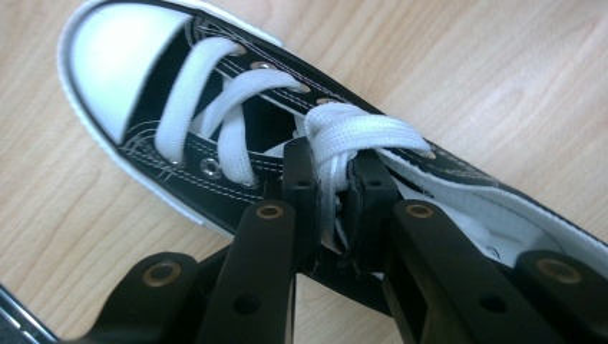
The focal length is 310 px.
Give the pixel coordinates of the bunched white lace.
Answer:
(359, 132)

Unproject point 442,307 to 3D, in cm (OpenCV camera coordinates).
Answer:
(2.4, 2.4, 5.4)

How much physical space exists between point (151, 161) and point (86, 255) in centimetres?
9.3

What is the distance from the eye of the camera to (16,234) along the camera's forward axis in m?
0.177

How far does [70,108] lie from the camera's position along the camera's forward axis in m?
0.170

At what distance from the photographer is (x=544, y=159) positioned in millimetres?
160

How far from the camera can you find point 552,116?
0.159 meters

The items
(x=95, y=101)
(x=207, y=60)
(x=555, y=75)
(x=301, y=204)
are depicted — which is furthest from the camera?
(x=555, y=75)

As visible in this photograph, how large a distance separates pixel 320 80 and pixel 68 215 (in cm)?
16.1

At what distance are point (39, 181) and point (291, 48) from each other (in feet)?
0.523

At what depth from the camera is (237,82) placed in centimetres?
11.2

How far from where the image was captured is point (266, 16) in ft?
0.532

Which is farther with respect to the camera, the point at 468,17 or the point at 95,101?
the point at 468,17

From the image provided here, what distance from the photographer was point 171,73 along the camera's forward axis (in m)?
0.124

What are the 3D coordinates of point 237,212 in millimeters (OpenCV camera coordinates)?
(-26, 16, 123)

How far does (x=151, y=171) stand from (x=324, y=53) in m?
0.102

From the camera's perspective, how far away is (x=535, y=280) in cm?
5.9

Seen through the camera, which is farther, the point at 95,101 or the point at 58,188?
the point at 58,188
